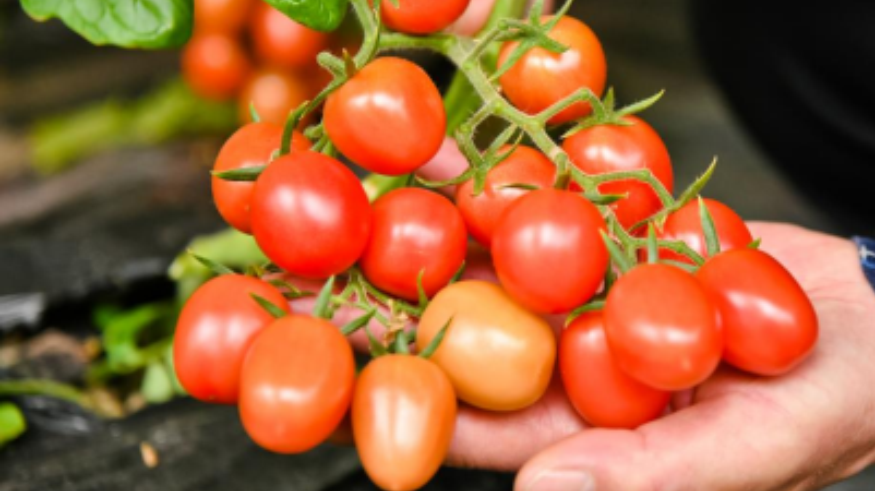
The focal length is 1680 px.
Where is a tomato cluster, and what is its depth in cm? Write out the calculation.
Position in the image: (424, 243)
Endpoints: (197, 291), (769, 256)
Apparent span = sqrt((769 - 197)^2 + (291 - 256)^2) = 573 px
Physical span ≈ 17.6 cm
Depth = focal length * physical span / apparent span = 1680 * 17.6 / 573 = 51.6 cm
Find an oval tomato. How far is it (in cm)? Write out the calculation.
Position in the image: (489, 345)
Endpoints: (437, 295), (544, 393)
Apparent span = sqrt((544 - 437)^2 + (393 - 295)^2) = 145 px
Physical span ≈ 4.4 cm
Depth = focal length * physical span / apparent span = 1680 * 4.4 / 145 = 51.0 cm
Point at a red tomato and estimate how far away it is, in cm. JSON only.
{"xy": [402, 422], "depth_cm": 49.2}
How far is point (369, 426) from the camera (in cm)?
49.8
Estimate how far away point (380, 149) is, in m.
0.524
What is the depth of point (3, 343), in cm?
67.2
